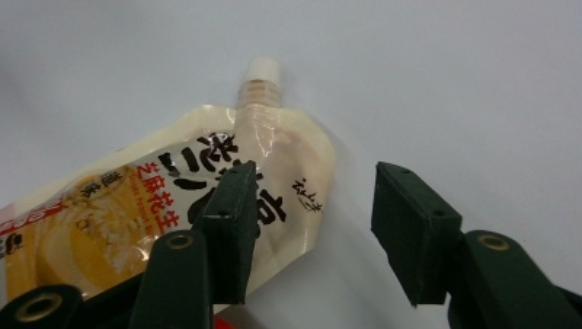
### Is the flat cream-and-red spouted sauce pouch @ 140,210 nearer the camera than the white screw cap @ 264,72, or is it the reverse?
The flat cream-and-red spouted sauce pouch.

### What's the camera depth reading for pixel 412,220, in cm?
7.6 cm.

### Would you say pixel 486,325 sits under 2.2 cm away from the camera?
No.

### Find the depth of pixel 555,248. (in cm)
13.3 cm.

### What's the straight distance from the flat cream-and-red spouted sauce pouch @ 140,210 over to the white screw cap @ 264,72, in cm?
8.7 cm.

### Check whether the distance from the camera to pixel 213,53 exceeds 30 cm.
No.

